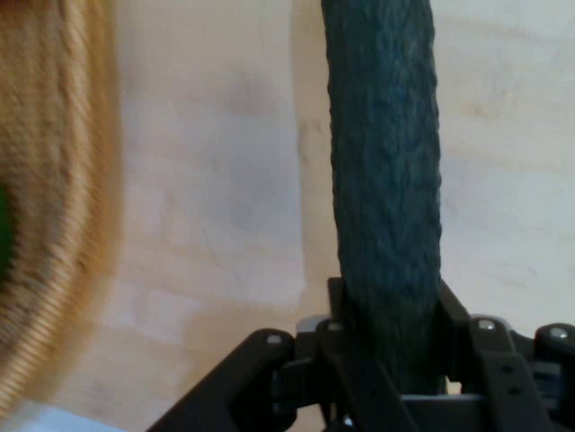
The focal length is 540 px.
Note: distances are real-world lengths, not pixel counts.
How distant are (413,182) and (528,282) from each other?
14.5 centimetres

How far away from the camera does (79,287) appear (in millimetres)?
249

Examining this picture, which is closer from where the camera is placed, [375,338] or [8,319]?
[375,338]

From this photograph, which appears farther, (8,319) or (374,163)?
(8,319)

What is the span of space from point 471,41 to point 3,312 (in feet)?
0.891

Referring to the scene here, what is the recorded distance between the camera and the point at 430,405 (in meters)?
0.109

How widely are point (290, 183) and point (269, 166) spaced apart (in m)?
0.014

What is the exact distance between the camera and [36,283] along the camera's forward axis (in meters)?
0.270

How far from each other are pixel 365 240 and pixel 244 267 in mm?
139

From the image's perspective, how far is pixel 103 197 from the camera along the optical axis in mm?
293

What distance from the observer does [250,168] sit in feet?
0.930

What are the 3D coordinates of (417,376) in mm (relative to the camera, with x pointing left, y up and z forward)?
(-36, -45, 153)

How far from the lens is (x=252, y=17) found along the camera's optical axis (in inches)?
11.43

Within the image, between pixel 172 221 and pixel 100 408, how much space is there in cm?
10.0

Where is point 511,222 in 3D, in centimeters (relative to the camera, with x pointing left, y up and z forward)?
(-10.7, -0.4, 26.3)

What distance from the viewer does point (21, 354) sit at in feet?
0.797

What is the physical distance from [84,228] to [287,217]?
97 millimetres

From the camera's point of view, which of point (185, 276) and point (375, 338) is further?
point (185, 276)

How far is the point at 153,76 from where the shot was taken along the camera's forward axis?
29.5 cm

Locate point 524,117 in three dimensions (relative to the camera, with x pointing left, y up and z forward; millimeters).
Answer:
(-114, 47, 265)

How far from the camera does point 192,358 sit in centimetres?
27.6
